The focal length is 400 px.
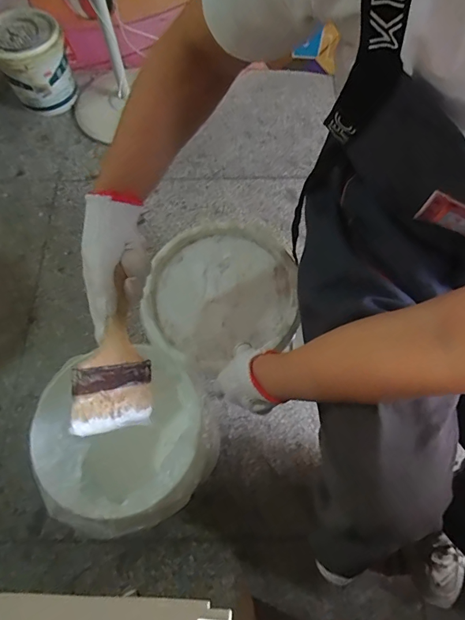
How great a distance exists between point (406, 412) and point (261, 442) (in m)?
0.689

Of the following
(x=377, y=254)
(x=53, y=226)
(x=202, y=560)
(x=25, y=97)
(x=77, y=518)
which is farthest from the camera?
(x=25, y=97)

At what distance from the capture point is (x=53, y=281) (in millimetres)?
1193

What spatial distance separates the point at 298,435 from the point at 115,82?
1.387m

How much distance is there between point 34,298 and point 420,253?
3.608 ft

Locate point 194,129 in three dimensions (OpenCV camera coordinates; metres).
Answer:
(-0.042, -0.205, 0.449)

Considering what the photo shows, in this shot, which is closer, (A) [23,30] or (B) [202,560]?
(B) [202,560]

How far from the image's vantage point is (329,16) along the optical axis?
232 millimetres

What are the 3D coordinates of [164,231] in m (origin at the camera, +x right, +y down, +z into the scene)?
(-0.213, -0.251, 1.260)

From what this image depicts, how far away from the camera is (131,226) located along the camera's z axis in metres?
0.466

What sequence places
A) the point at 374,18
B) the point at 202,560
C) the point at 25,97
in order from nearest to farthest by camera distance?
the point at 374,18
the point at 202,560
the point at 25,97

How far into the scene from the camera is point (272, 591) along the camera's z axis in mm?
876

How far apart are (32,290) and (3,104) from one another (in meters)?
0.798

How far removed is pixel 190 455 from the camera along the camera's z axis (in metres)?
0.558

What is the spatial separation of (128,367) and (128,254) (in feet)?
0.440

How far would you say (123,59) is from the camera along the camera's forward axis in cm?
142.5

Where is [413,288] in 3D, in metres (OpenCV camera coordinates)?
(0.181, -0.021, 0.390)

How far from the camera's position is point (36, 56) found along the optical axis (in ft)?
4.156

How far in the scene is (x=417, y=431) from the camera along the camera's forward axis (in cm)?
35.4

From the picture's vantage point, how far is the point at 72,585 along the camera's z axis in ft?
3.005

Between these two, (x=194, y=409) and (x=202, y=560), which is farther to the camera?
(x=202, y=560)

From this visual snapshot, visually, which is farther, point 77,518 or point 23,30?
point 23,30

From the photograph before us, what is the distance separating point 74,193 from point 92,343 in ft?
1.781
